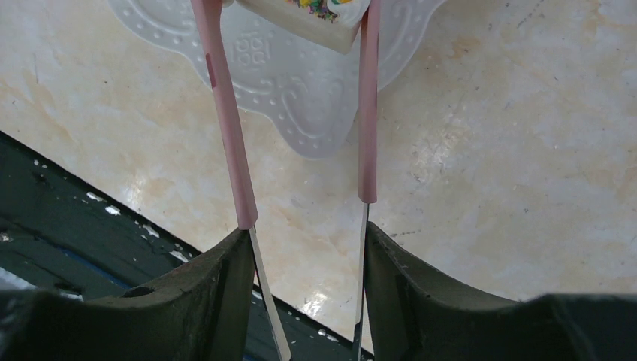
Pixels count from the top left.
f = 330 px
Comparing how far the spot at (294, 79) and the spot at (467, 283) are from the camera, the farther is the spot at (467, 283).
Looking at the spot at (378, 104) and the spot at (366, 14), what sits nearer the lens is the spot at (366, 14).
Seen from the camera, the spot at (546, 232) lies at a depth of 20 cm.
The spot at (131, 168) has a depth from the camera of 23 cm.
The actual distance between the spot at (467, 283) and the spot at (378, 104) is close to 14 cm.
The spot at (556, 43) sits 16 cm from the camera.
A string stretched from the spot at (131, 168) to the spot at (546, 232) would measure 28 cm.
